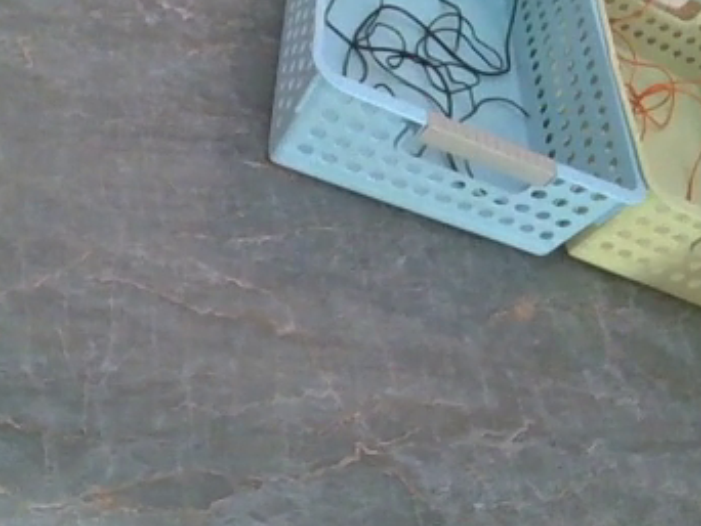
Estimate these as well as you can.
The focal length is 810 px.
The surface at (x=13, y=58) appears at a camera distance of 41.0 cm.
The surface at (x=388, y=148) appears at a camera distance of 43.0 cm.
The surface at (x=443, y=346) appears at a camera distance of 44.7 cm.
The surface at (x=587, y=396) appears at a camera distance of 47.8 cm.
The surface at (x=443, y=426) appears at a camera distance of 42.0 cm.
